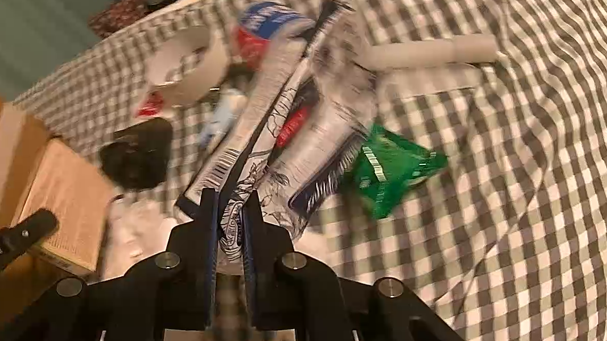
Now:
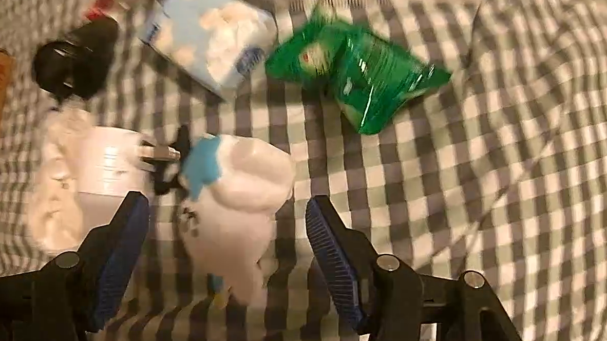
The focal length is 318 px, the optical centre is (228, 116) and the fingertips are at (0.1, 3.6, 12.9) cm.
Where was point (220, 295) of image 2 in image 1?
out of view
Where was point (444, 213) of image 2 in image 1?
[443, 268]
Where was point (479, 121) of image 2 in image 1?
[471, 193]
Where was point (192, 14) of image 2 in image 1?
[239, 121]
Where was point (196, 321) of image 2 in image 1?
out of view
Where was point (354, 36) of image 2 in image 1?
[369, 136]
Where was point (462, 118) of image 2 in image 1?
[456, 193]
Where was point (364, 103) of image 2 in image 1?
[376, 194]
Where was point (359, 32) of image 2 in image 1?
[374, 131]
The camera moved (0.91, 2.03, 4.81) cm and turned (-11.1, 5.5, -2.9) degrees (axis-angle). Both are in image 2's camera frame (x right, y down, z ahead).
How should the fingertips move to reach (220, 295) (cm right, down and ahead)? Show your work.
Same point in image 1: out of view, so can't triangulate
Depth: about 13.5 cm
Right of the camera: about -0.4 cm
Down from the camera: about 8.6 cm
Offset = (right, down, depth) - fingertips = (-0.4, 8.6, 13.5) - (0.1, 3.6, 12.9) = (-0.5, 5.0, 0.6) cm
Would the fingertips close on that exact spot? no
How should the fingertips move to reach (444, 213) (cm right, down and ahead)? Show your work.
Same point in image 1: (443, 268)
Lens distortion: too large to triangulate
Depth: about 11.0 cm
Right of the camera: about 9.4 cm
Down from the camera: about 4.2 cm
Offset = (right, down, depth) - fingertips = (9.4, 4.2, 11.0) - (0.1, 3.6, 12.9) = (9.3, 0.6, -1.9) cm
Would the fingertips close on that exact spot? no
